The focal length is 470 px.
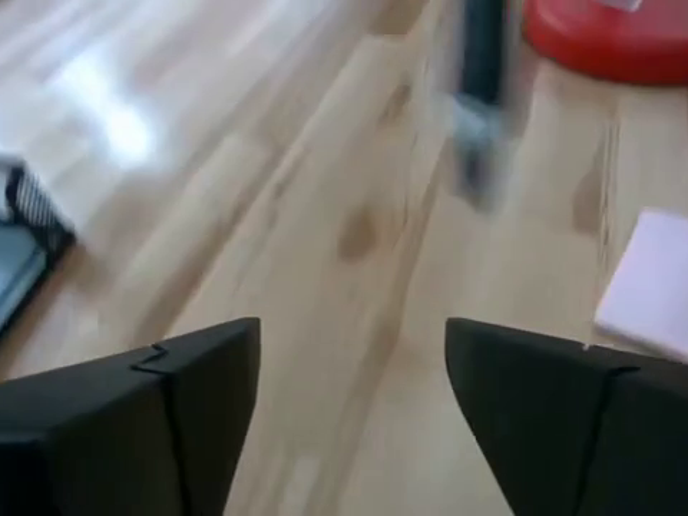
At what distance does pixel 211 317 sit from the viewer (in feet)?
0.726

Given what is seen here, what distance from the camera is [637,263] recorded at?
22.1 cm

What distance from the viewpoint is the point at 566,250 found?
238 millimetres

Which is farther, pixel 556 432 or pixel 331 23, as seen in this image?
pixel 331 23

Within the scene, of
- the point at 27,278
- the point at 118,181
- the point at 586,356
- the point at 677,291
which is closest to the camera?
the point at 586,356

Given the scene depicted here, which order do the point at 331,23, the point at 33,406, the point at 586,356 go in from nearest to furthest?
the point at 33,406 → the point at 586,356 → the point at 331,23

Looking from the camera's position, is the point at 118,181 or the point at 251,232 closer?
the point at 251,232

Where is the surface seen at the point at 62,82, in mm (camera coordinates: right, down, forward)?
(-226, -141, 358)

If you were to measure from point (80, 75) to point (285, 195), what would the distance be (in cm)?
23.2

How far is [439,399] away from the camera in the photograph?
0.639 feet

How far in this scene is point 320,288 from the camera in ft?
0.754

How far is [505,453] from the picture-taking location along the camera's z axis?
0.087 metres

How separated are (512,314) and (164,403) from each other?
0.613ft

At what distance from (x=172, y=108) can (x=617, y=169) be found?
0.950 feet

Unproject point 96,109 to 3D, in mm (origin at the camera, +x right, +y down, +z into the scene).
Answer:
(-183, -110, 333)

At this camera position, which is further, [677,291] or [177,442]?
[677,291]

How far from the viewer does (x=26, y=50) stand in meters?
0.395

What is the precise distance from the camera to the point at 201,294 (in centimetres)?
23.0

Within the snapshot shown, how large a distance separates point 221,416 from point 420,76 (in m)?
0.310

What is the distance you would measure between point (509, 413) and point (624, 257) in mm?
175

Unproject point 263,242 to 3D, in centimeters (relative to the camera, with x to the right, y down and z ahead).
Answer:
(-4.4, -0.8, 24.9)

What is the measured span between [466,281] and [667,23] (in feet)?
0.781

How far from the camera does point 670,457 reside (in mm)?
56
